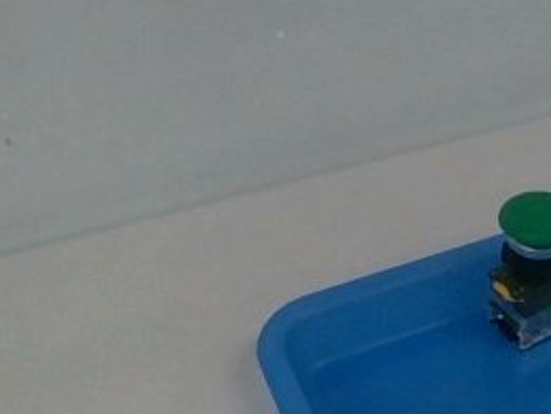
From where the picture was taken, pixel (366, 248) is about 51 cm away.
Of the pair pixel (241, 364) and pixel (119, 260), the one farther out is pixel (119, 260).
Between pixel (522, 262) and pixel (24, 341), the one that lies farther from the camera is pixel (24, 341).
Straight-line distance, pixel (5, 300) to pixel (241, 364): 16 cm.
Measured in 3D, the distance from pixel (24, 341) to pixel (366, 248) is 20 cm.
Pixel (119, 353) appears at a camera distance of 47 cm.
